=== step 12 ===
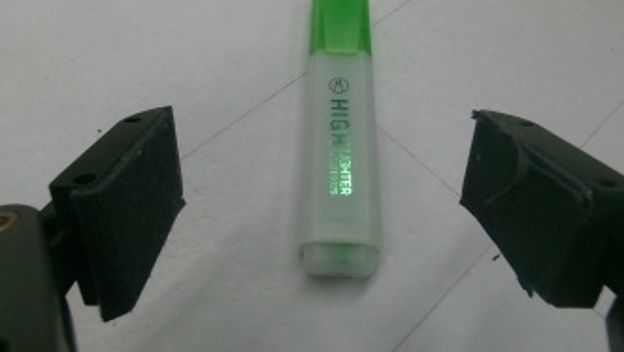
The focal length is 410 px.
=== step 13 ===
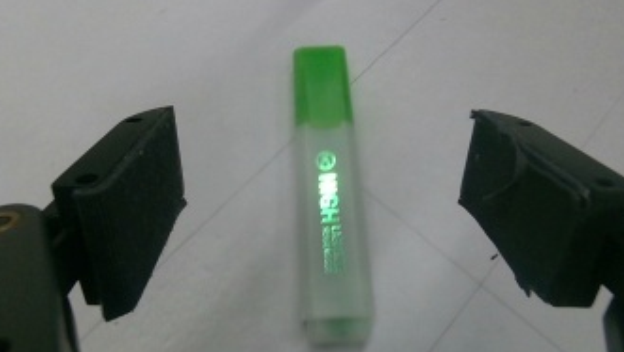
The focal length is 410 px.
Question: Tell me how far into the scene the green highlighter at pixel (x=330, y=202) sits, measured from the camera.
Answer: 6.0 inches.

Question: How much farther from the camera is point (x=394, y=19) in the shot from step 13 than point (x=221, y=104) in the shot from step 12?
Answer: 1.8 inches.

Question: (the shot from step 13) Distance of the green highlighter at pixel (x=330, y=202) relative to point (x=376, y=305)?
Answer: 1.6 inches.

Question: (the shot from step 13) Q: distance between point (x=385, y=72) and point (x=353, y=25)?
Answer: 1.2 inches.

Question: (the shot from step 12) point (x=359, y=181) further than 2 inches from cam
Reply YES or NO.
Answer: YES.

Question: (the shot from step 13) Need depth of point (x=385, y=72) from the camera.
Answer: 7.5 inches.

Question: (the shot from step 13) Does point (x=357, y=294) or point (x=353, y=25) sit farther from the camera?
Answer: Point (x=353, y=25).

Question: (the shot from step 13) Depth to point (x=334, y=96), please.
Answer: 6.7 inches.

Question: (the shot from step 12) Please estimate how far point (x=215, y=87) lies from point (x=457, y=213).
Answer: 4.0 inches.

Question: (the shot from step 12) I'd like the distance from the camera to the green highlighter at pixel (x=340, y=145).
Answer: 5.3 inches.

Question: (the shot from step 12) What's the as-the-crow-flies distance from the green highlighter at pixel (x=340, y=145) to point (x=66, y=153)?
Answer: 3.9 inches.

